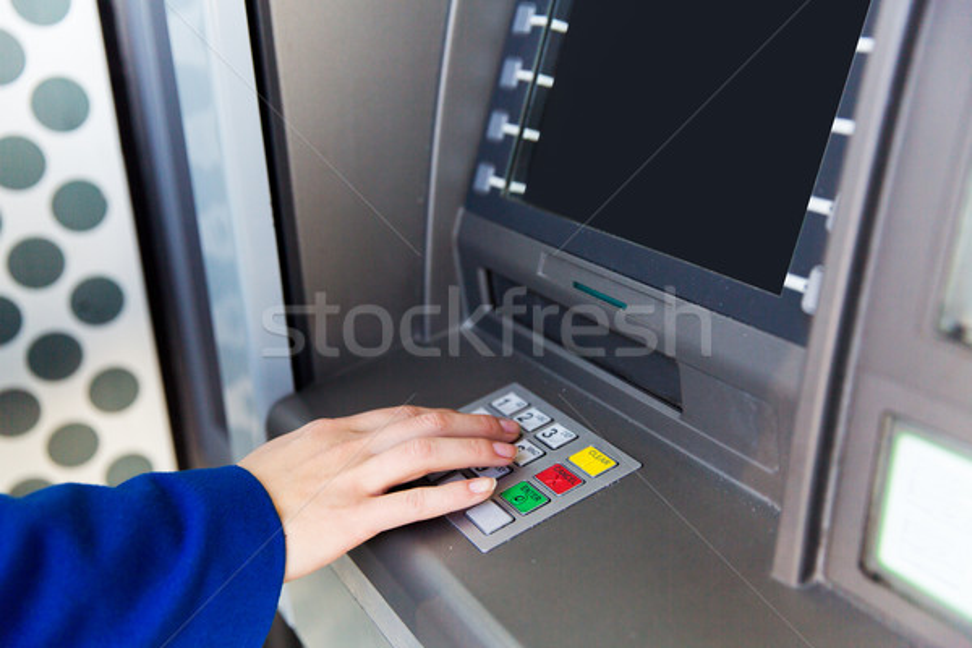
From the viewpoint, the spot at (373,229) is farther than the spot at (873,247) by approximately 44.1cm.
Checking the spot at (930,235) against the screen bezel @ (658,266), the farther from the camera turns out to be the screen bezel @ (658,266).
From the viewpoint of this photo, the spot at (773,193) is 90.9cm away.
